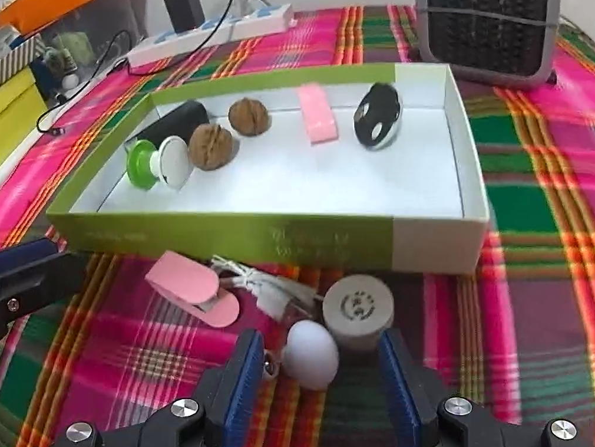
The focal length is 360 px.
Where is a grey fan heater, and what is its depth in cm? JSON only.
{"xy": [488, 8], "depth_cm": 20.4}
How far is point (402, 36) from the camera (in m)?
0.354
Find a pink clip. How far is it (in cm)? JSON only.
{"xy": [196, 294], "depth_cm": 14.1}
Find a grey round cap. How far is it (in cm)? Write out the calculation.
Position in the image: (358, 309)
Edge pixels: (335, 337), (381, 280)
Size in pixels = sqrt((381 - 335)^2 + (337 - 280)^2) = 73 px
Actual size ≈ 2.8 cm
Depth = focal length * actual size / size in pixels = 360 * 2.8 / 73 = 13.8 cm
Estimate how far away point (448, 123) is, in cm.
22.3
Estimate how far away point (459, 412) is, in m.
0.075
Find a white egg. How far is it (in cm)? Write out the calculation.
Position in the image: (312, 354)
Edge pixels: (283, 346), (338, 365)
Size in pixels = sqrt((338 - 283)^2 + (365 - 346)^2) = 58 px
Actual size ≈ 2.0 cm
Depth = focal length * actual size / size in pixels = 360 * 2.0 / 58 = 12.4 cm
